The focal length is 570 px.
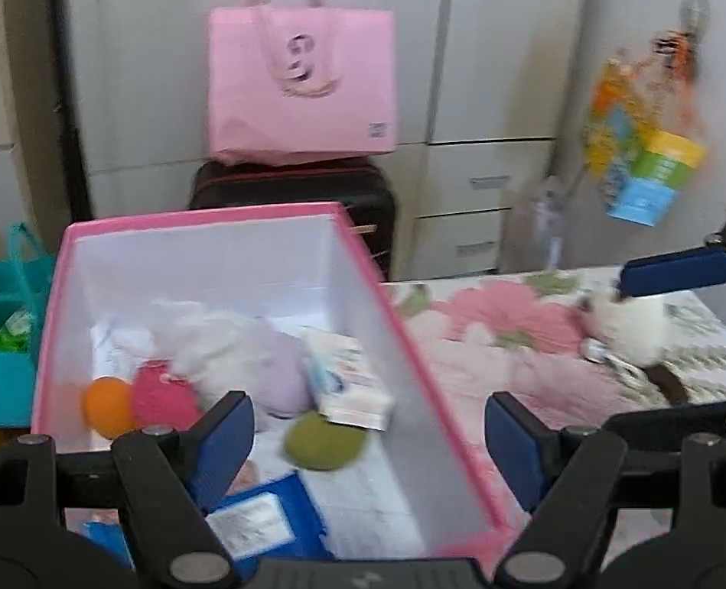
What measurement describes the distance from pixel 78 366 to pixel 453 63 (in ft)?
3.202

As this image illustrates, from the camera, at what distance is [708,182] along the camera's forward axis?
84.3 centimetres

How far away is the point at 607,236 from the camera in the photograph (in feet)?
3.773

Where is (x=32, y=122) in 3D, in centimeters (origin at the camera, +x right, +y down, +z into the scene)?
(-71.1, -36.2, 103.8)

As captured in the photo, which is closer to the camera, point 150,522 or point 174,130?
point 150,522

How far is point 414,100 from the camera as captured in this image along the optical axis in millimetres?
1111

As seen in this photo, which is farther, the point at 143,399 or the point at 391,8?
the point at 391,8

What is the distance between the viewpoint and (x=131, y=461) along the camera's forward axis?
0.284 feet

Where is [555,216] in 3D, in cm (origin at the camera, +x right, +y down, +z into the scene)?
(45.5, -18.2, 128.6)

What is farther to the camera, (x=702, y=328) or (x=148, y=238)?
(x=702, y=328)

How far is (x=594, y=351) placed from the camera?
47.1cm

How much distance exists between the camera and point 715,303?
34.05 inches

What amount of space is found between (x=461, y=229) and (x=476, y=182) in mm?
128

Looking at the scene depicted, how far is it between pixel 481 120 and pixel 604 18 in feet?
1.204

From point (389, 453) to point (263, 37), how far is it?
0.747 metres

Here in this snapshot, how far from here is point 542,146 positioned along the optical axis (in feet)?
4.229

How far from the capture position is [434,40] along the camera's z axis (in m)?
1.039

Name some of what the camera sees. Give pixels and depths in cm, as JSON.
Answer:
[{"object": "white plush toy", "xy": [633, 326], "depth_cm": 44.6}, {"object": "floral-print bedspread", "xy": [502, 326], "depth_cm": 50.5}]
